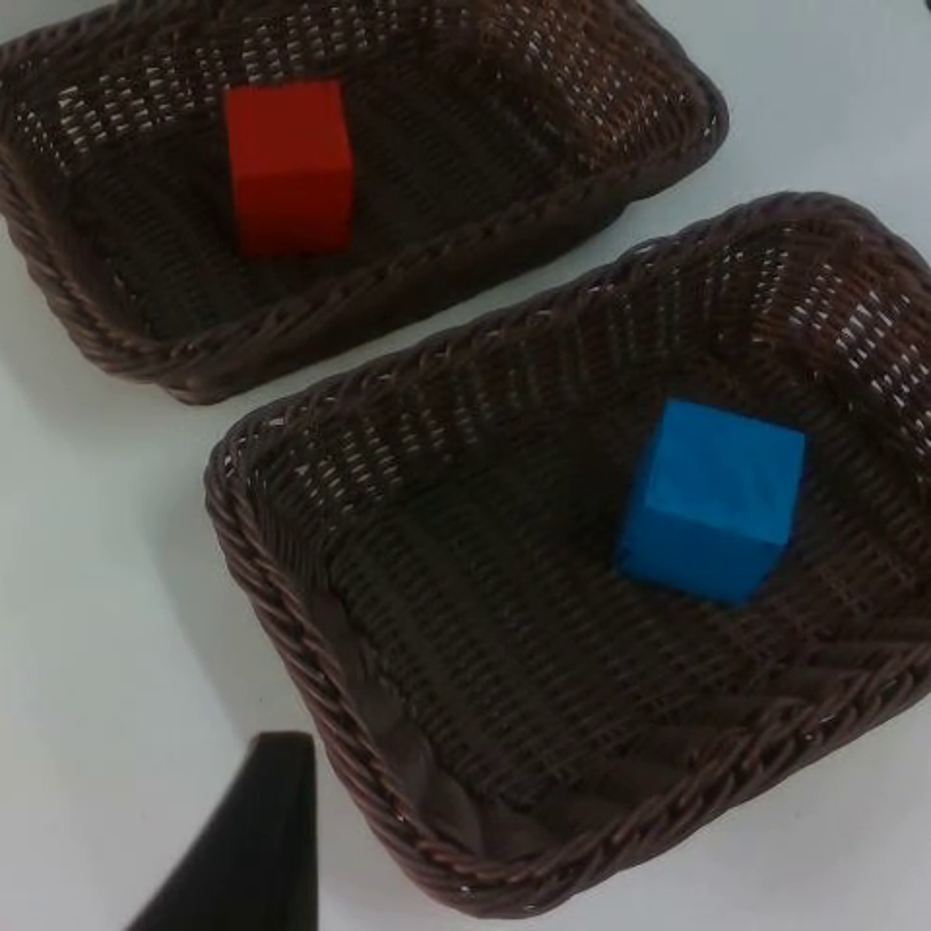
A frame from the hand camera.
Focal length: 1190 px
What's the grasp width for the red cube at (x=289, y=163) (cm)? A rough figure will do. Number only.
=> 5
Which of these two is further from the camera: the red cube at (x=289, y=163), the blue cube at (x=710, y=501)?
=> red cube
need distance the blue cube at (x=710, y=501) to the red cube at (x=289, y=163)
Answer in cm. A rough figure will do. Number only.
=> 21
